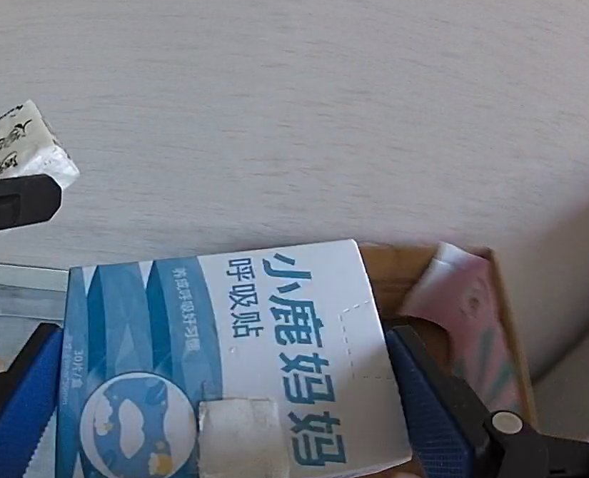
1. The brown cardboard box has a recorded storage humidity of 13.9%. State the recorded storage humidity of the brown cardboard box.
13.9%
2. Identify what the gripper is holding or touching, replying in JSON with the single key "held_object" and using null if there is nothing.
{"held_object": "blue and white box with Chinese writing"}
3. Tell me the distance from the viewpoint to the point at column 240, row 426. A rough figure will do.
9 centimeters.
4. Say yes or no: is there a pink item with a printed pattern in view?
Yes, there is.
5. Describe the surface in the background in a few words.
pale, wood-grained surface
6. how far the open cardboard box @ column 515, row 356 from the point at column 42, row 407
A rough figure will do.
Close to 30 centimeters.
